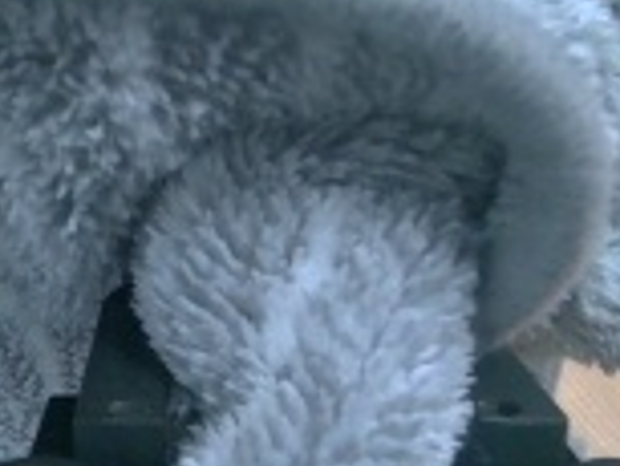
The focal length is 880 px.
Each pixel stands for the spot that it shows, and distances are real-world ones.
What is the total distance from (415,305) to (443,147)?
15 mm

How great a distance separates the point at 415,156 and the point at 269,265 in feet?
0.06

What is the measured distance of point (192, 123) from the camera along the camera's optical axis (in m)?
0.09

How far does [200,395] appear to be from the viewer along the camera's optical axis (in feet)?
0.26

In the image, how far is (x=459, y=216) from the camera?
85 mm

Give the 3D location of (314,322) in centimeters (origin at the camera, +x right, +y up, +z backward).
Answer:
(0.0, -0.8, -7.9)

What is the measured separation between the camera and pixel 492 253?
8.7 cm

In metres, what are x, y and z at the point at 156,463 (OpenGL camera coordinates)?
(-0.014, -0.020, -0.075)

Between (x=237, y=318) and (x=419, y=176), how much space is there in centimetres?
2.2

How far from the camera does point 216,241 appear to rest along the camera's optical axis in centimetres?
8.3

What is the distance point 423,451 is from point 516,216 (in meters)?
0.02

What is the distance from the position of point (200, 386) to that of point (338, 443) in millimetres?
14

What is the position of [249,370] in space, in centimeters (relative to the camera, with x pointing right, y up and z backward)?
(-0.6, -1.2, -7.8)

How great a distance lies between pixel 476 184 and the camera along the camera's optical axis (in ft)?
0.28

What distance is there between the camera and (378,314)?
79 millimetres

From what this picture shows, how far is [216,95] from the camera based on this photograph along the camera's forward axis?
0.08 metres

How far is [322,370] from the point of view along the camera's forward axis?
0.08 meters
